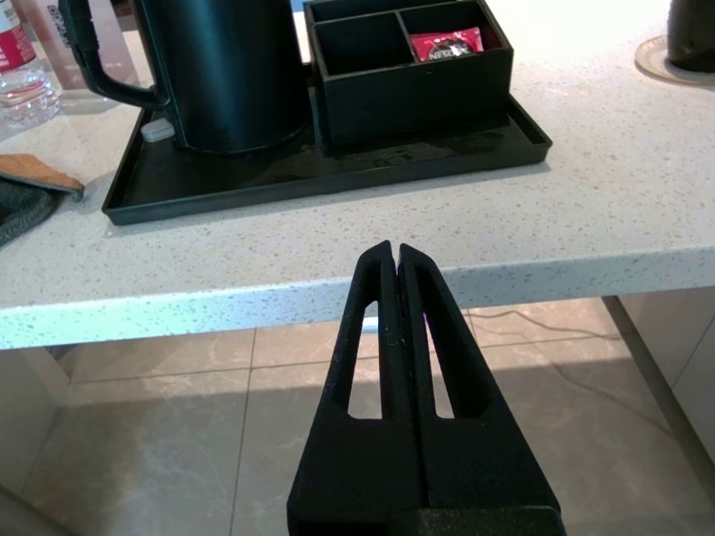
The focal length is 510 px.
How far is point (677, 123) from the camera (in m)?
0.44
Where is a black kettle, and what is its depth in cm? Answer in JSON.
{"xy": [220, 44], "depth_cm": 40.0}
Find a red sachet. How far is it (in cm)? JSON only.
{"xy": [439, 45], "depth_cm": 47.8}
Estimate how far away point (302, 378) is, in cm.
134.7
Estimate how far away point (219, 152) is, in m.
0.46
